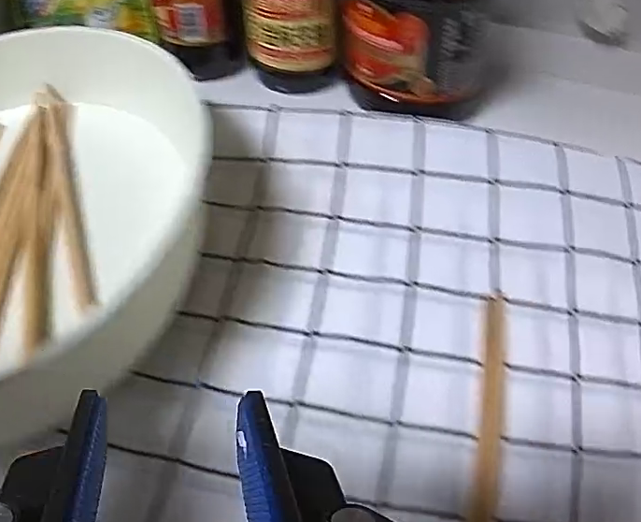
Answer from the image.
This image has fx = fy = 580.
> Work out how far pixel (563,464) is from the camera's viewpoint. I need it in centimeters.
~24.4 cm
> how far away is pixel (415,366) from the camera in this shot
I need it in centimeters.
~27.4 cm
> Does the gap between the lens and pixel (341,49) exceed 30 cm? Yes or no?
yes
